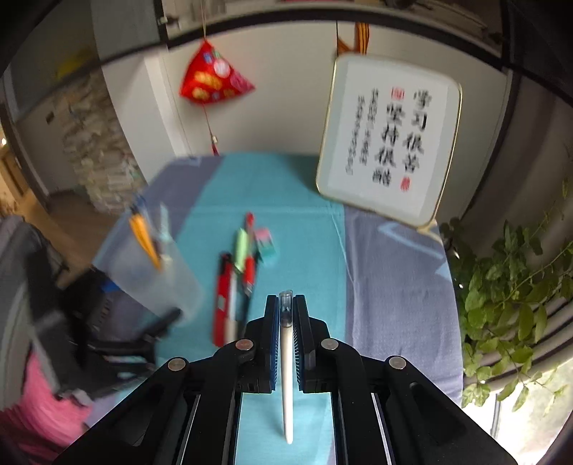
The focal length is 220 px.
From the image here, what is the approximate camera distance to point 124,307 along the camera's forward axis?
0.243 metres

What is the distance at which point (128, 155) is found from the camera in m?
0.798

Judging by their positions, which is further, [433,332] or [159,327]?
[433,332]

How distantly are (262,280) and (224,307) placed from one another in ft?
0.185

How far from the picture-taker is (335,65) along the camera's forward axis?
0.242 meters

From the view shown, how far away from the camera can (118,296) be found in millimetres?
254

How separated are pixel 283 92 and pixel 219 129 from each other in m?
0.243

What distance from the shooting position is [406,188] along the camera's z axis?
27.3 centimetres

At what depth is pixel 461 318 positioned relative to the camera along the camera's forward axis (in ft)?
1.171

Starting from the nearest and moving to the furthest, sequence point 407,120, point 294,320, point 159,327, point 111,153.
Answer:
point 294,320, point 159,327, point 407,120, point 111,153

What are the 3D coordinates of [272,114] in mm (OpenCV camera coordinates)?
(-36, -371, 556)

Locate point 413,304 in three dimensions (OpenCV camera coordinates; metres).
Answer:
(0.152, 0.071, 0.221)

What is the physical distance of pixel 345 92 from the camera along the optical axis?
25.7 centimetres

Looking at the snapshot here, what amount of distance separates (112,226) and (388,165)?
1.558 m

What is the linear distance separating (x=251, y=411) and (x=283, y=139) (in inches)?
25.87

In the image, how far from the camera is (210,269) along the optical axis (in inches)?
10.83

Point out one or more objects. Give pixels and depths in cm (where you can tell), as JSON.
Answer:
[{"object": "green plant", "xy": [516, 293]}, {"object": "cup", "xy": [158, 275], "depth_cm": 17.1}, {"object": "small eraser", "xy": [265, 243], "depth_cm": 28.1}, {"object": "white pen", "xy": [287, 361], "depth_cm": 11.8}]

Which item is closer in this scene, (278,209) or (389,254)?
(389,254)
